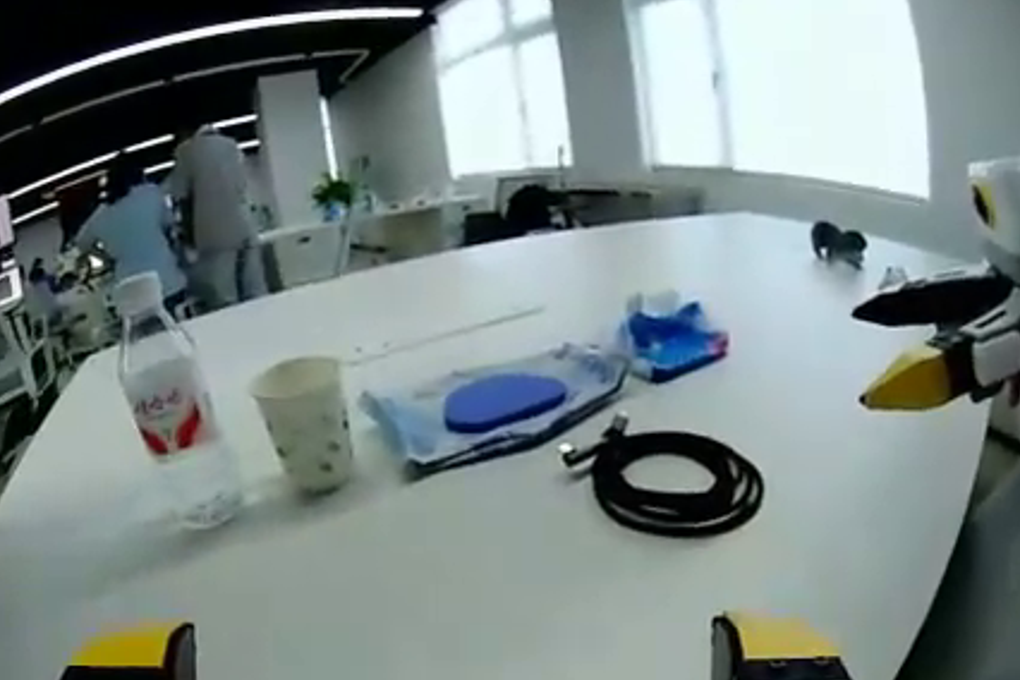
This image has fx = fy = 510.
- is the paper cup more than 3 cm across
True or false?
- true
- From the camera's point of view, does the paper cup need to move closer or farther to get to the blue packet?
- farther
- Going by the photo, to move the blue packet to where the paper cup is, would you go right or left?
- left
